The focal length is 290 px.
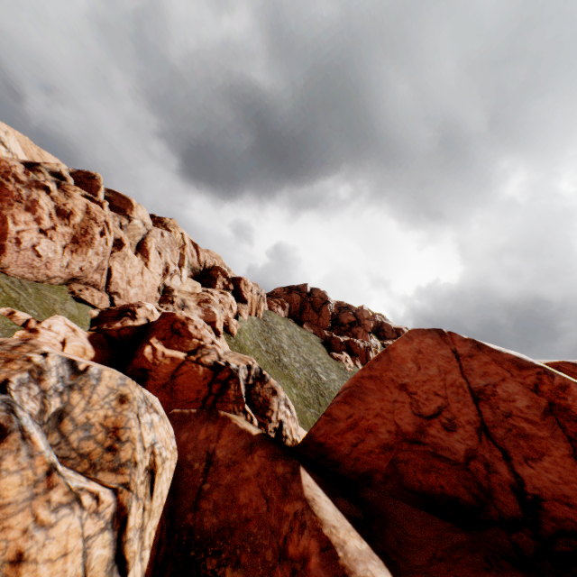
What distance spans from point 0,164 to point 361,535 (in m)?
25.9

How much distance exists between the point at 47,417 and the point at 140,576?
5.00 m

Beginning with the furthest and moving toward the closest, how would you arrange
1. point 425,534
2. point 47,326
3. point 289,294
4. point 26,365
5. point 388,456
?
point 289,294, point 388,456, point 47,326, point 425,534, point 26,365

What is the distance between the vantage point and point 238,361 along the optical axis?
1806 cm

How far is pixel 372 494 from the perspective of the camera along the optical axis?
12.2 m

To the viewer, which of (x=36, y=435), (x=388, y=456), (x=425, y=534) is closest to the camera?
(x=36, y=435)

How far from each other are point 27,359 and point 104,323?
442 inches

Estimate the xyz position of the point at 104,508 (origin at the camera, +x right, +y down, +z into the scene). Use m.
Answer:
(-4.21, 5.03, 6.59)

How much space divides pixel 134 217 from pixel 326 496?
23.8 meters

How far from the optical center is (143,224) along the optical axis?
25094mm

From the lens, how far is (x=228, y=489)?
10.7m

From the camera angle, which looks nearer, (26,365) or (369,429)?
(26,365)

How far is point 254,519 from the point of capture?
32.2ft

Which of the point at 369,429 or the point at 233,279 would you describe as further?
the point at 233,279

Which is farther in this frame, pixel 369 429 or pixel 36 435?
pixel 369 429

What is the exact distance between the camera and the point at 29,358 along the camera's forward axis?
7234 millimetres

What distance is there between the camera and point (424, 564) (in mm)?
8852

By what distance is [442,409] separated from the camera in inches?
651

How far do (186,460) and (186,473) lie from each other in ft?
1.65

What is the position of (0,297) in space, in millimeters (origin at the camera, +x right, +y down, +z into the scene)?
(-13237, 435, 13258)

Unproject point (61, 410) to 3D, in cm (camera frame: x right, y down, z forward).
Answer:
(-573, 309, 729)

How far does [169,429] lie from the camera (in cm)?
1108

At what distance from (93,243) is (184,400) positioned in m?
11.5
